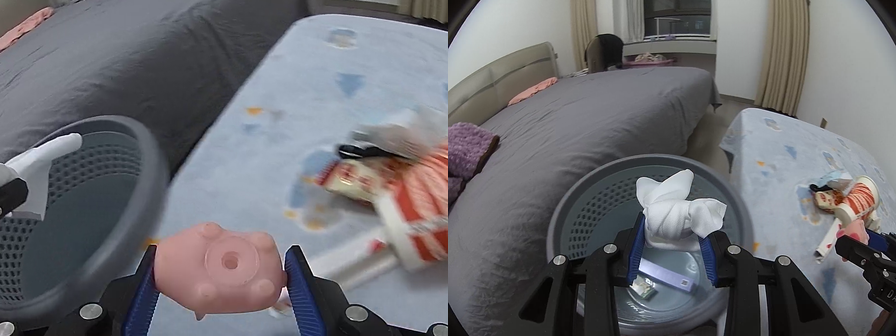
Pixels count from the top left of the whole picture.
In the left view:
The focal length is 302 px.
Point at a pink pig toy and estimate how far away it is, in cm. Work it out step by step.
Pixel: (222, 273)
Edge pixels: (212, 222), (224, 314)
Size in pixels = √((224 − 212)² + (314 − 222)²) = 93 px
Real size ≈ 3.2 cm
Depth = focal length × real size / size in pixels = 302 × 3.2 / 93 = 10.4 cm
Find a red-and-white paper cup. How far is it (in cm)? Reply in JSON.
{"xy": [447, 194], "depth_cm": 12.4}
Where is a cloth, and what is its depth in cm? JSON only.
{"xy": [36, 165], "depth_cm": 18.3}
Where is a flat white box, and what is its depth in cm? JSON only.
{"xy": [349, 258], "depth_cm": 17.1}
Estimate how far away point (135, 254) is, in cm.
22.1
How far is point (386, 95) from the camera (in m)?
0.29
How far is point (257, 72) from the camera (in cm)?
36.8
